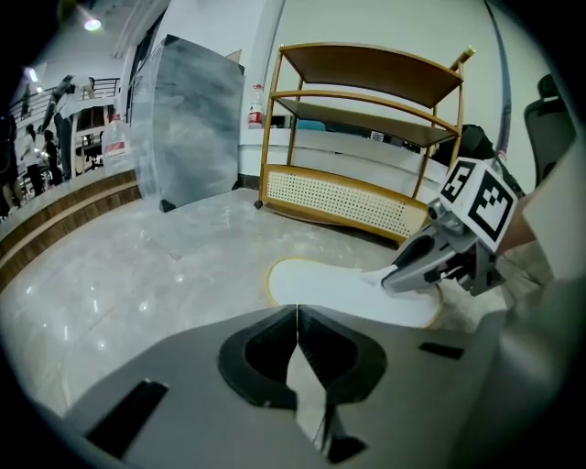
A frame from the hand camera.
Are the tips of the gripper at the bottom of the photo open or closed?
They look closed, with the tips meeting in the middle.
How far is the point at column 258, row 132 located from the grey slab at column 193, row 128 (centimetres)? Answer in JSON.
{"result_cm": 39.5}
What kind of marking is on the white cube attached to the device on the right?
It has black and white square patterns that look like fiducial markers.
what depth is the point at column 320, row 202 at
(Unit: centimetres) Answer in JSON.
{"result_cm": 48.3}
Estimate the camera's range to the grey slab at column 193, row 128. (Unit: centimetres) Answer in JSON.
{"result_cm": 47.9}
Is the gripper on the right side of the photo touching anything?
Yes, it seems to be touching the flat white board with the yellowish rim.
